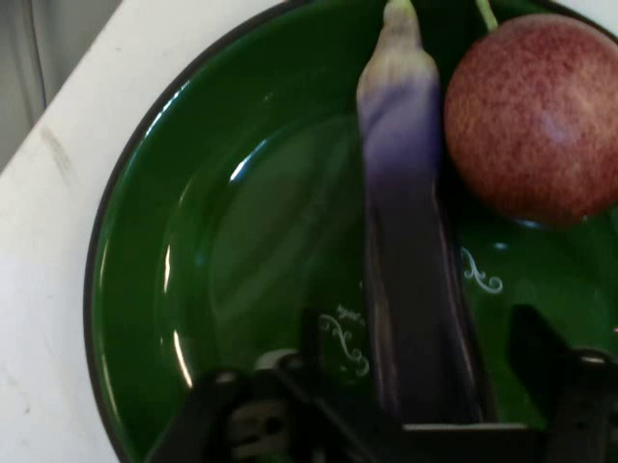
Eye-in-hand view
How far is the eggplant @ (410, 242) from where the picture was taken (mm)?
202
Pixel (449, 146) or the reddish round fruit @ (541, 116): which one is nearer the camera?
reddish round fruit @ (541, 116)
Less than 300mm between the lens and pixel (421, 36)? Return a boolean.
True
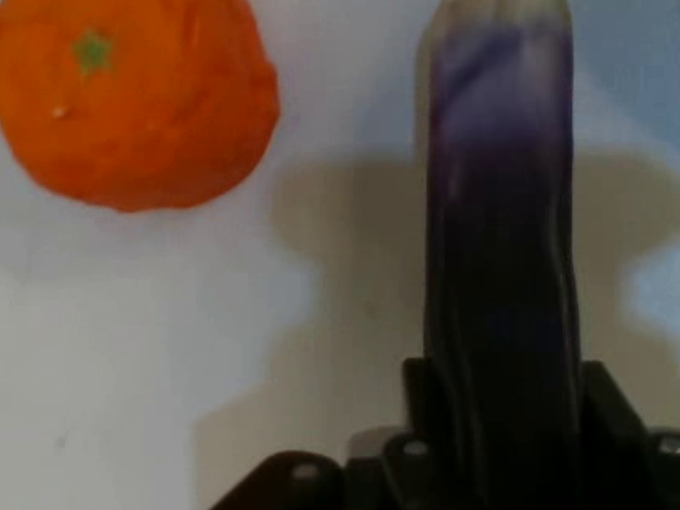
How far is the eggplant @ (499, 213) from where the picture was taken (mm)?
163
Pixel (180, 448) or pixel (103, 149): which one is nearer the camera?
pixel (103, 149)
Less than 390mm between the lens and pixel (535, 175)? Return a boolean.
True
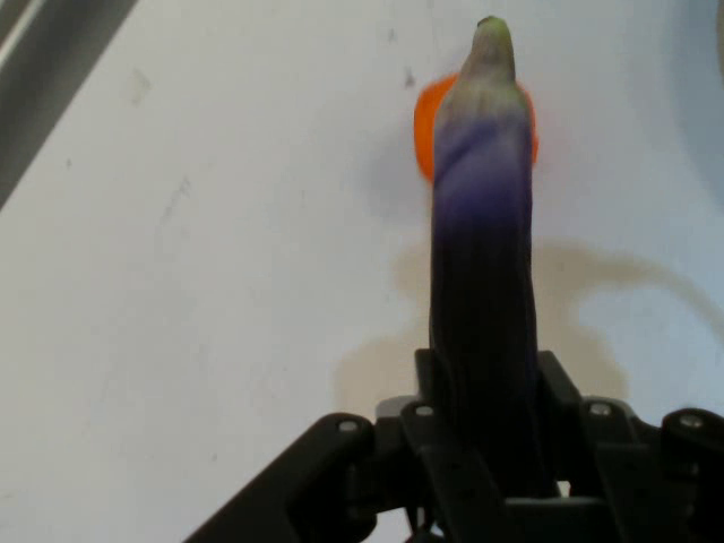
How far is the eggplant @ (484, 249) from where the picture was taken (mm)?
159
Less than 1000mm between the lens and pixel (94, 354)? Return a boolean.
True
